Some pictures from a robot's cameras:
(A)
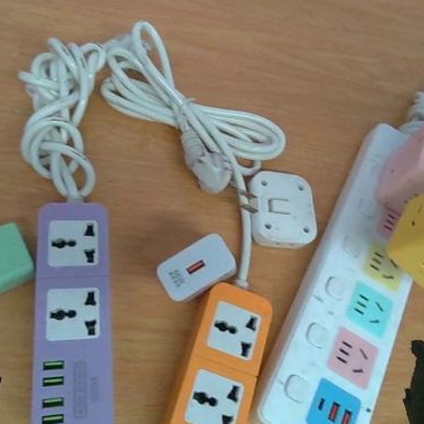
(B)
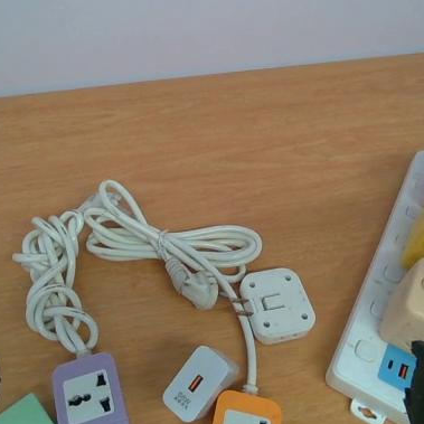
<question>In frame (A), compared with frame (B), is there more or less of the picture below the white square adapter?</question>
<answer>more</answer>
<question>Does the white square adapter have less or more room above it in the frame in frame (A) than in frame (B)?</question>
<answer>less</answer>
